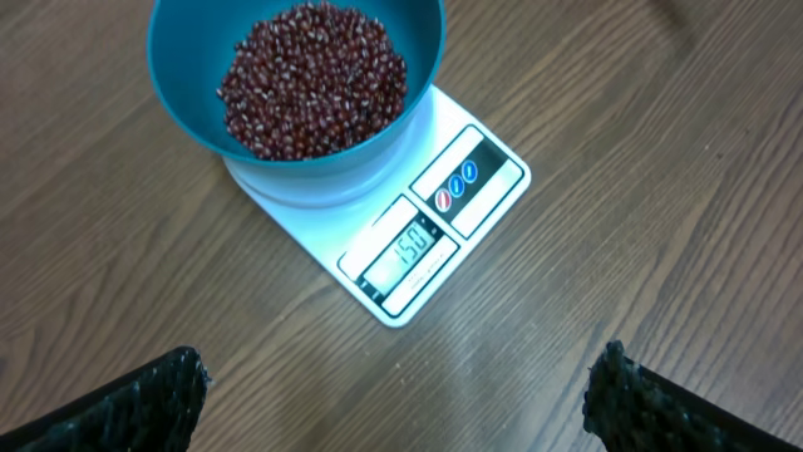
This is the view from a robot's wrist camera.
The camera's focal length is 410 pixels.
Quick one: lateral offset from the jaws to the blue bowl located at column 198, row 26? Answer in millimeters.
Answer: left 134
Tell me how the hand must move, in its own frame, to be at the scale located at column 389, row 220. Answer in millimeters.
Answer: left 9, down 47, forward 184
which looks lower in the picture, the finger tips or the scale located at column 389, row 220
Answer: the finger tips
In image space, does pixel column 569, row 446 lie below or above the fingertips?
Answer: below
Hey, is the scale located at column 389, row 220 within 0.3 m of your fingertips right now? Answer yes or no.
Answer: yes
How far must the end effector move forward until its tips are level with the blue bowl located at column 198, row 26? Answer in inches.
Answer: 8.8
